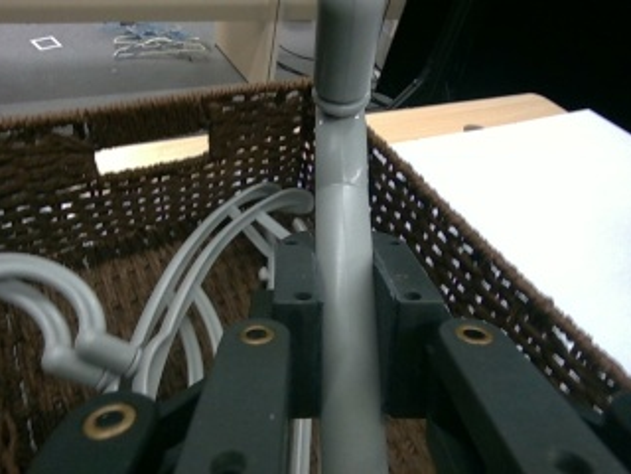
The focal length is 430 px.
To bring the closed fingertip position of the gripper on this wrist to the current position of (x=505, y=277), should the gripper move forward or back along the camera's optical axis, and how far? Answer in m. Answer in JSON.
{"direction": "forward", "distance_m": 0.122}

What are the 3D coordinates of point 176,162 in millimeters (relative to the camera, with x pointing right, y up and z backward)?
(-100, 53, -305)

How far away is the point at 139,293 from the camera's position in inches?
12.37

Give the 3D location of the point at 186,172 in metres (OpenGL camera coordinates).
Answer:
(-0.096, 0.047, -0.313)

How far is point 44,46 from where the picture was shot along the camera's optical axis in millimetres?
1411

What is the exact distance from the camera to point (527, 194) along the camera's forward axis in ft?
1.634

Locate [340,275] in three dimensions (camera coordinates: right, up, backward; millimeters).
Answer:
(5, -9, -95)

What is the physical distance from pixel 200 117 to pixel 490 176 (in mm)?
364

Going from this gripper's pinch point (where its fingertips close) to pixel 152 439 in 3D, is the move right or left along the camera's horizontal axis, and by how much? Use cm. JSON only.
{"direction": "left", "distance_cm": 2.8}

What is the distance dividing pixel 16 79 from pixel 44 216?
144.8cm

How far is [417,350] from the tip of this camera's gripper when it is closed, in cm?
3.9

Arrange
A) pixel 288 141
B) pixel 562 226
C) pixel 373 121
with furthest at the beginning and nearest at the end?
pixel 373 121 > pixel 562 226 > pixel 288 141

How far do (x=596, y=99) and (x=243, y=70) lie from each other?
1.275m

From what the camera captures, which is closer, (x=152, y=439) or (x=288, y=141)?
(x=152, y=439)

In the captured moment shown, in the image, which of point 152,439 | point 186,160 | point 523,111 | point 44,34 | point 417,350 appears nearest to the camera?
point 152,439

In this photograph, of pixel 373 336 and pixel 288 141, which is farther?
pixel 288 141

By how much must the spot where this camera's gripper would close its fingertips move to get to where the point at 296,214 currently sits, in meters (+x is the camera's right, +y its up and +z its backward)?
(-0.023, 0.027, -0.256)

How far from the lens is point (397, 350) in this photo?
0.262ft

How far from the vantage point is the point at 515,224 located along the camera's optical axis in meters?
0.454

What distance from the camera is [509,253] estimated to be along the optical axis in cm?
41.7

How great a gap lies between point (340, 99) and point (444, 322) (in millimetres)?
67

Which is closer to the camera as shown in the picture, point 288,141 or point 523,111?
point 288,141

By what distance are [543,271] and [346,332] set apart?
37.9 cm

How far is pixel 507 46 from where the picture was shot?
50.10 inches

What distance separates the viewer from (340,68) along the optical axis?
0.339 ft

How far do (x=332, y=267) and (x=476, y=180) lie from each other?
1.488ft

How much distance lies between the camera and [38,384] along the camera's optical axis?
0.848 feet
